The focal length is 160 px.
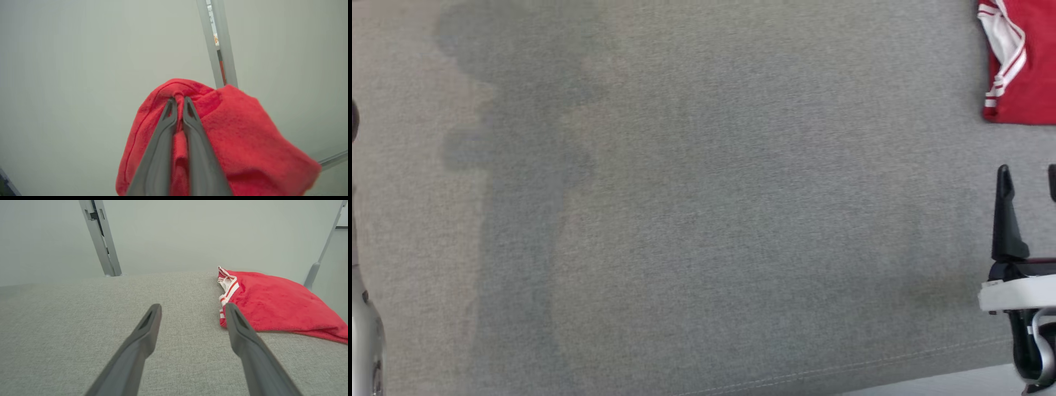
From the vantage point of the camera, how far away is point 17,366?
214 mm

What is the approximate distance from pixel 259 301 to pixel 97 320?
0.880 ft

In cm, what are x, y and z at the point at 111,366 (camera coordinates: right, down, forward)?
(-2.4, 2.7, 6.6)

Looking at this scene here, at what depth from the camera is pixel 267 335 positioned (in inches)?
9.04

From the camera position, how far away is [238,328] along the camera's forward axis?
84mm

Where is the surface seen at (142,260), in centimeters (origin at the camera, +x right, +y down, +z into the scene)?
(-13.5, -16.3, 70.7)

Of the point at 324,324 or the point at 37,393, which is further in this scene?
the point at 324,324

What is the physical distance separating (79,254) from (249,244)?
28.19 inches

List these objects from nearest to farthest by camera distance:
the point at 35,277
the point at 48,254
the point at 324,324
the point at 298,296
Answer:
the point at 324,324 → the point at 298,296 → the point at 48,254 → the point at 35,277

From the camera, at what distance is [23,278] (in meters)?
0.741

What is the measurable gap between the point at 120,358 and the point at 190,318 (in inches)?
8.06

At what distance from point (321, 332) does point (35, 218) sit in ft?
2.942

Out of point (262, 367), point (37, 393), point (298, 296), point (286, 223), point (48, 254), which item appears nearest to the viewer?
point (262, 367)

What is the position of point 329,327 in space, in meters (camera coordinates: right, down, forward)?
(0.232, 0.044, 0.217)

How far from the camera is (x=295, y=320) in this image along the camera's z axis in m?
0.235

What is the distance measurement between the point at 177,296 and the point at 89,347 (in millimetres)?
171

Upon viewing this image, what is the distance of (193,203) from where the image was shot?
58.6 cm

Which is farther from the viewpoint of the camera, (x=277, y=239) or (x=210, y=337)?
(x=277, y=239)

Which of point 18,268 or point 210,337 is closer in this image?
point 210,337

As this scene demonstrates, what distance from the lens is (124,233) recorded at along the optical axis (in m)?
0.644

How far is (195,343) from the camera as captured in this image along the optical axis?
0.735ft

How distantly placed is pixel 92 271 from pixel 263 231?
29.79 inches

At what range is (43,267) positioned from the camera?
71.6 centimetres
